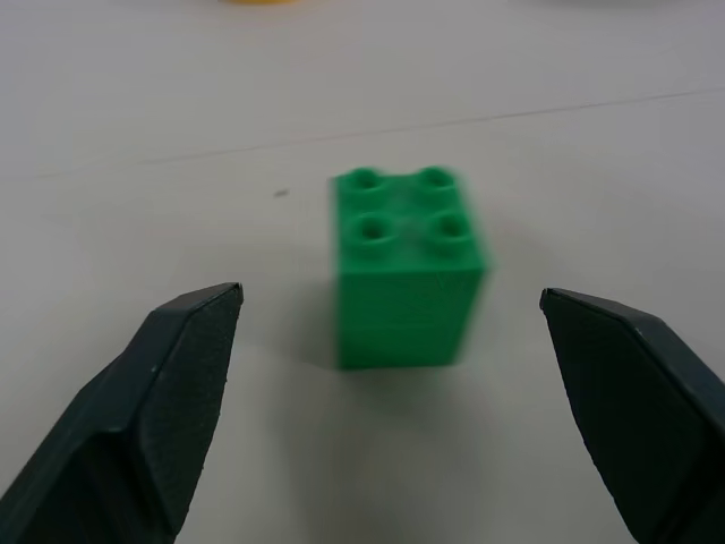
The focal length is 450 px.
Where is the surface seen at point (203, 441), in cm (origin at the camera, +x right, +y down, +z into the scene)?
(-2.7, 2.8, 7.4)

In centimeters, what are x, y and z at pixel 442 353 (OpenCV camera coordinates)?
(2.1, 2.1, 11.7)

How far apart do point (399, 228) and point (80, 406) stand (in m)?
0.072

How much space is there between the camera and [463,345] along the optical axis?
124 mm

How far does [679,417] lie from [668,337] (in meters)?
0.013

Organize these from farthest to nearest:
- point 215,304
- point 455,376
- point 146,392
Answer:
point 455,376
point 215,304
point 146,392

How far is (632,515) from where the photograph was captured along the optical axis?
0.067 metres

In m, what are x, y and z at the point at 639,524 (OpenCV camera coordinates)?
(0.042, 0.038, 0.066)

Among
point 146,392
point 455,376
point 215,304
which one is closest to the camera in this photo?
point 146,392

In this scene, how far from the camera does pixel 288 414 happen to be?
0.114m

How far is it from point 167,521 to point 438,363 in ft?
0.250

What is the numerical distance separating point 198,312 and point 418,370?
0.067 m

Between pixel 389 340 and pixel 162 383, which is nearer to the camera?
pixel 162 383

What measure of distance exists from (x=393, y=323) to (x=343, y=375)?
2.3cm

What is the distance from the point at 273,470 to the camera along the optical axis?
0.103 meters

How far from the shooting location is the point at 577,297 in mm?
88

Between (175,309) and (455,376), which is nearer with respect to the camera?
(175,309)

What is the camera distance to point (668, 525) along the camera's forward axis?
0.201ft

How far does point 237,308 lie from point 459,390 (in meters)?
0.061

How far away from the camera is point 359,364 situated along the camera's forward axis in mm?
121

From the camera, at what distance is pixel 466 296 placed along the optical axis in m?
0.105

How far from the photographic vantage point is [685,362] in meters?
0.065

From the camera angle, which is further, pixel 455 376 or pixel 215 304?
pixel 455 376
